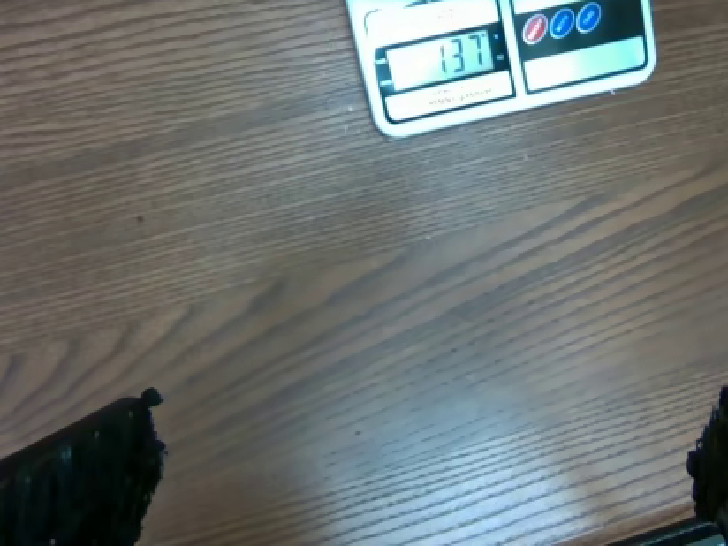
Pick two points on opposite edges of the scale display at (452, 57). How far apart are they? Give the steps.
Actual span ≈ 5.1 cm
Edges: (391, 71), (489, 49)
Span in the image = √((489 − 391)² + (71 − 49)²) = 100 px
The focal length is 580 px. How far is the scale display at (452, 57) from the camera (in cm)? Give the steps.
Depth = focal length × actual span ÷ span in the image = 580 × 5.1 ÷ 100 = 29.6 cm
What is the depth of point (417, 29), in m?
0.287
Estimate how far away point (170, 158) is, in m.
0.299
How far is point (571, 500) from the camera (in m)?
0.338
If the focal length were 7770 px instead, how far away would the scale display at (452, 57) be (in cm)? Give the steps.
Depth = focal length × actual span ÷ span in the image = 7770 × 5.1 ÷ 100 = 396.3 cm
